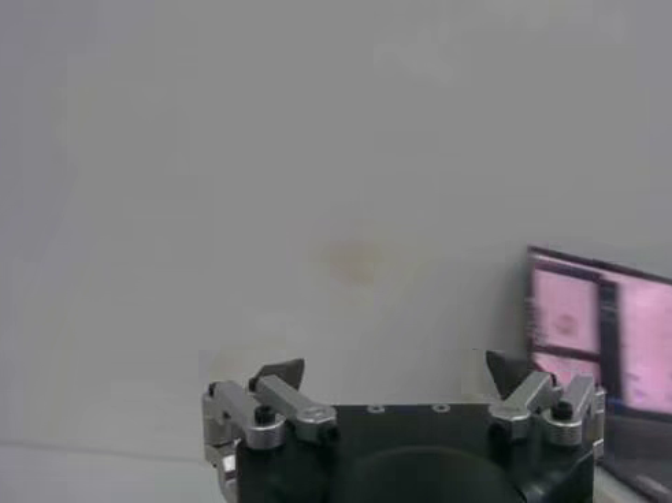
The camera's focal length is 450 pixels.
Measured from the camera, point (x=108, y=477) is 0.57 metres away.
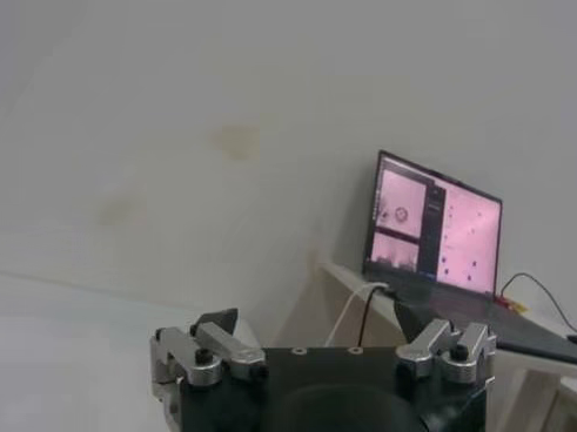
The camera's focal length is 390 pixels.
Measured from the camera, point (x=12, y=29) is 0.59 metres away.
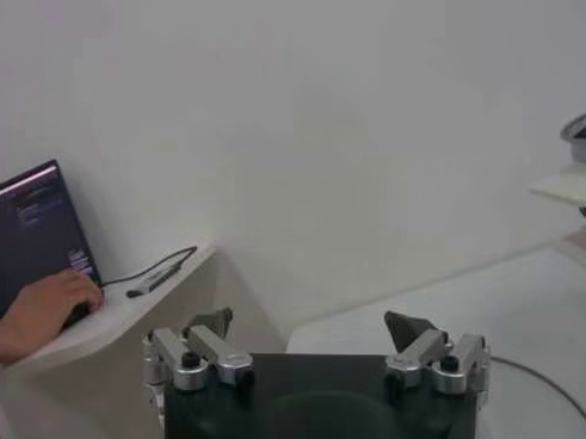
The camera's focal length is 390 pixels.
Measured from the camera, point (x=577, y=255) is 0.32 metres away.
